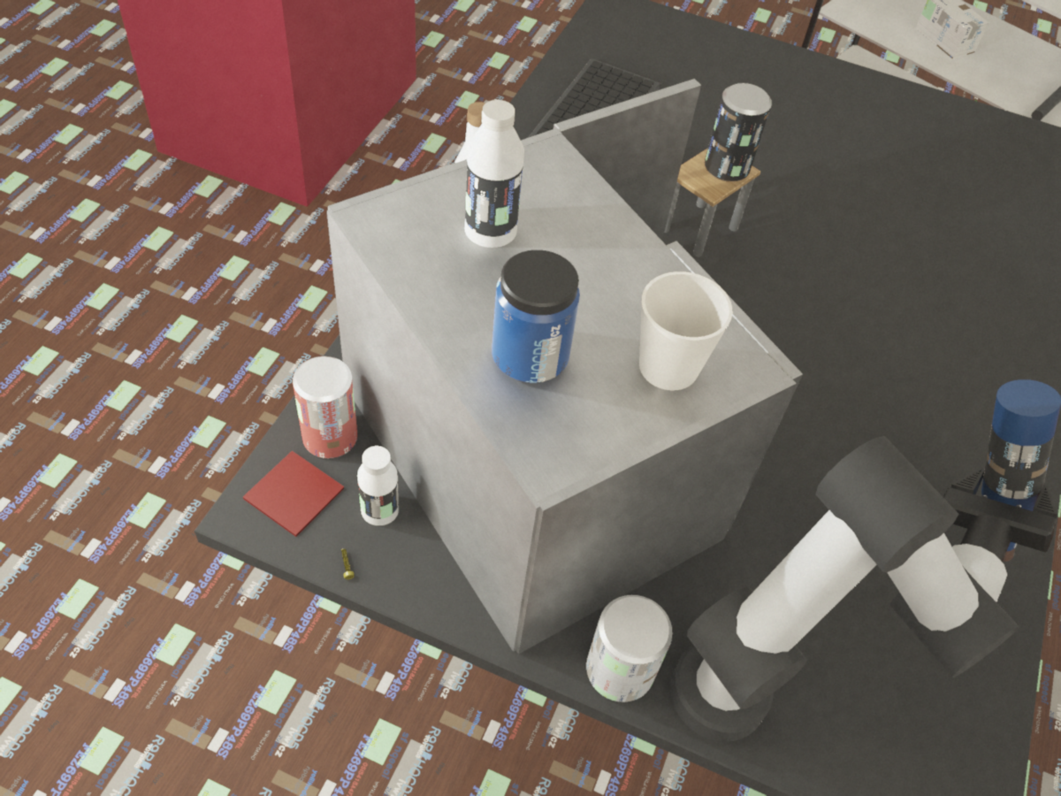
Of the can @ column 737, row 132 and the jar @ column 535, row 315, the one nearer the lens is the jar.
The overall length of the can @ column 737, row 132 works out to 13 centimeters.
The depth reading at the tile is 121 centimeters.
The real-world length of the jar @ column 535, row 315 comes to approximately 12 centimeters.
